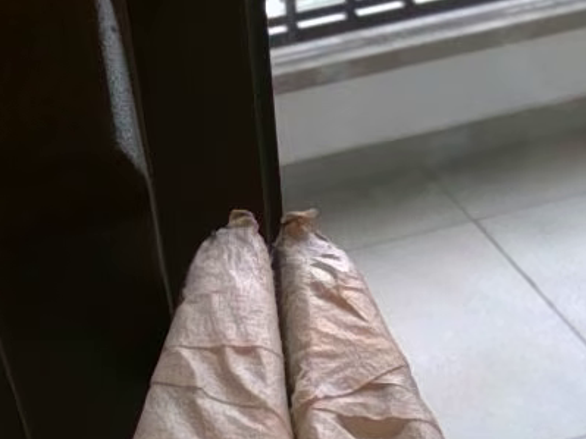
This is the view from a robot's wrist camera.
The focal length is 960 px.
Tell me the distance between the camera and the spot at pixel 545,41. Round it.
2.1 metres
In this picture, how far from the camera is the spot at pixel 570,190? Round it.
2.0 metres
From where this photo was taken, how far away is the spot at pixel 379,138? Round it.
2.1 metres
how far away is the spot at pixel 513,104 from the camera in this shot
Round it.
2.2 metres
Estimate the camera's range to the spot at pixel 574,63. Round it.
2.2 metres
